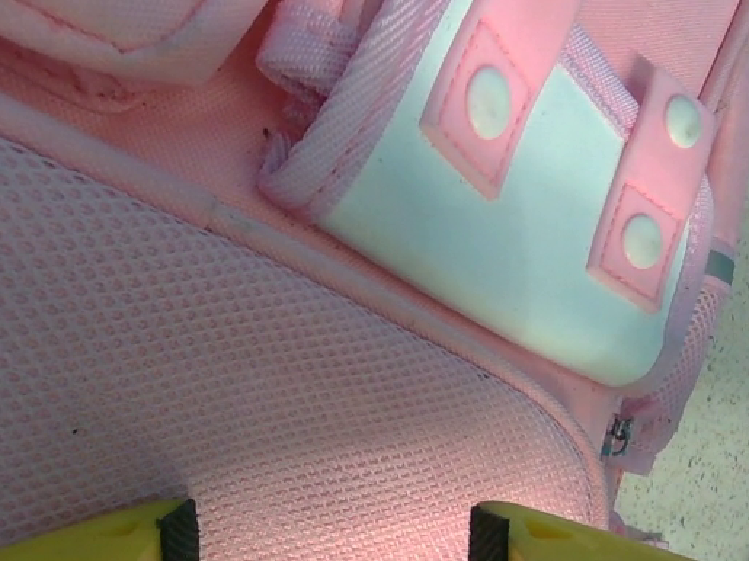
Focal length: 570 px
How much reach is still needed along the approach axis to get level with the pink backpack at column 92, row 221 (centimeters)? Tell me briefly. 1.1 cm more.
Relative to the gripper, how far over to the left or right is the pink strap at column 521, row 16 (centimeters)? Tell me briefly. Maybe 3.7 cm to the right.
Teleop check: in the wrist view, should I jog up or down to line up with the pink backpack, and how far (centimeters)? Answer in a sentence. Offset is 4.9 cm up.
